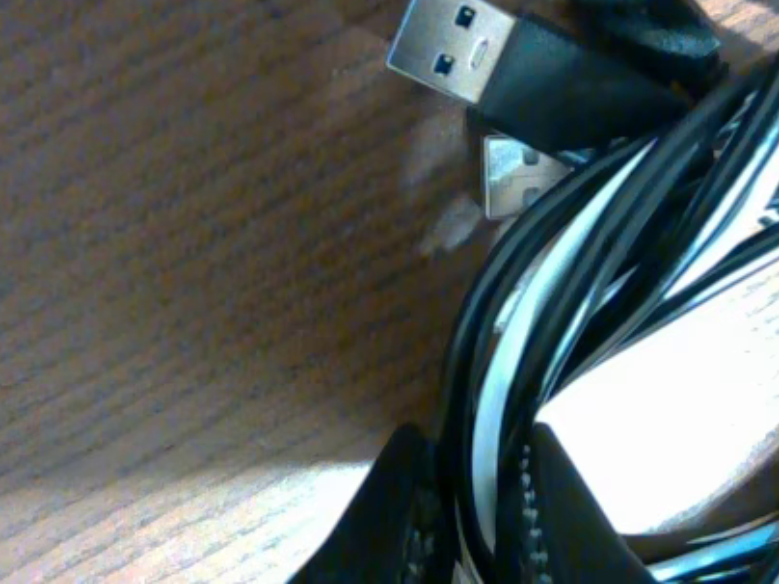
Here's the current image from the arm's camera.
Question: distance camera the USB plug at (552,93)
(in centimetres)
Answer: About 8.4 cm

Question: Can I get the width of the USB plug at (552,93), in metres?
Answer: About 0.015 m

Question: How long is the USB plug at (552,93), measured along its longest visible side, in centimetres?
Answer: About 3.5 cm

